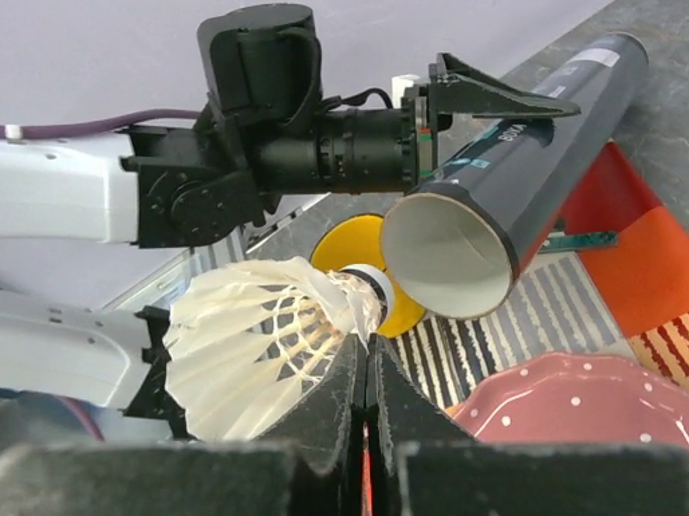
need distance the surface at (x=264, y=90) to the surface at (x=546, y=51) 43.7 centimetres
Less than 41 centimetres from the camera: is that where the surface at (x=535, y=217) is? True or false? True
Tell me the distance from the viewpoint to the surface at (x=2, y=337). 34.4 centimetres
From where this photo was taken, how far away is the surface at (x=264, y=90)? 31.9 centimetres
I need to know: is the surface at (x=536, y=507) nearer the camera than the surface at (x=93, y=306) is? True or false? True
